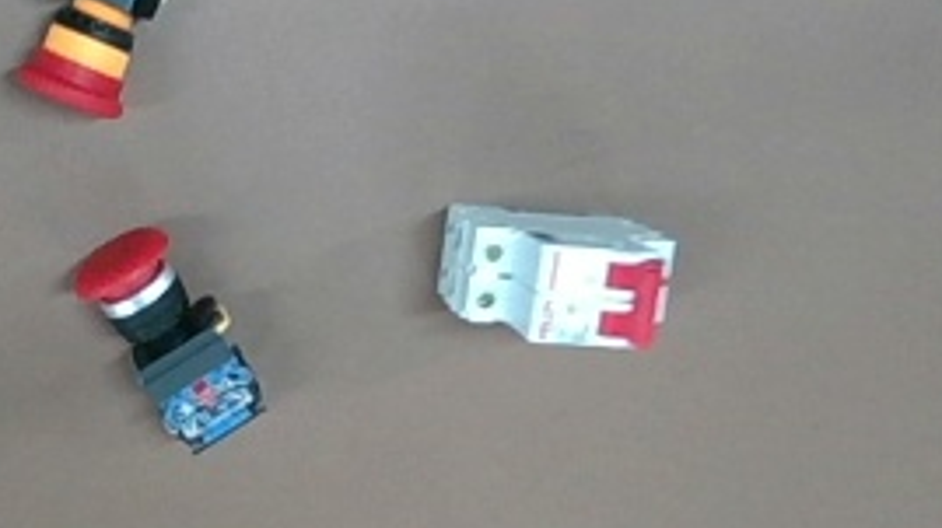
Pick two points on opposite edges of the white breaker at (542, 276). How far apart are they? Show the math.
Real size ≈ 8.0 cm
Opposite edges: (443, 268), (667, 288)
Size in the image = sqrt((667 - 443)^2 + (288 - 268)^2) = 225 px
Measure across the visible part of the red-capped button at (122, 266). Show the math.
Real size ≈ 3.6 cm
Opposite edges: (79, 289), (170, 243)
Size in the image = sqrt((170 - 79)^2 + (289 - 243)^2) = 102 px
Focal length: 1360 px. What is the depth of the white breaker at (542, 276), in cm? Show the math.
Depth = focal length * real size / size in the image = 1360 * 8.0 / 225 = 48.4 cm
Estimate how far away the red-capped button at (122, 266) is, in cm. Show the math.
Depth = focal length * real size / size in the image = 1360 * 3.6 / 102 = 48.0 cm
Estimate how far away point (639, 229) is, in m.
0.51
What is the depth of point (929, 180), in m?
0.56
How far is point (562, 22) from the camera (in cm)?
51.4
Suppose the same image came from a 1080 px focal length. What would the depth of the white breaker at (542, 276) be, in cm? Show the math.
Depth = focal length * real size / size in the image = 1080 * 8.0 / 225 = 38.4 cm
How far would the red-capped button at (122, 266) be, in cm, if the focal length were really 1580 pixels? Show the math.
Depth = focal length * real size / size in the image = 1580 * 3.6 / 102 = 55.8 cm
